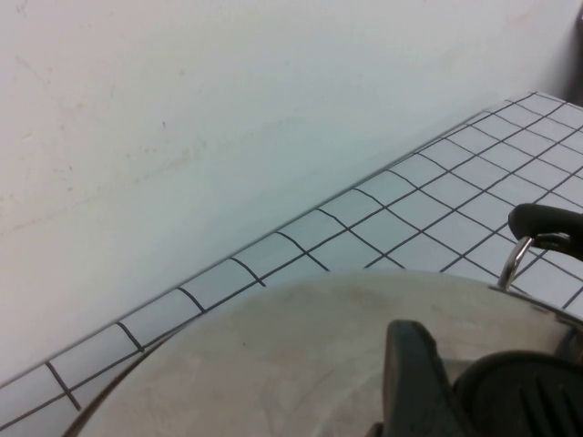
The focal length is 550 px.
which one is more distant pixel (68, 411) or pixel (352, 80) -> Pixel (352, 80)
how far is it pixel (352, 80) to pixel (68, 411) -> About 330 millimetres
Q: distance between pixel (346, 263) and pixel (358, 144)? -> About 127 millimetres
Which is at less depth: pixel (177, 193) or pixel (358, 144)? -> Pixel (177, 193)
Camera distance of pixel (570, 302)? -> About 482 millimetres
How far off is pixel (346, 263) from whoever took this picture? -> About 477 millimetres
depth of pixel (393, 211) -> About 549 millimetres
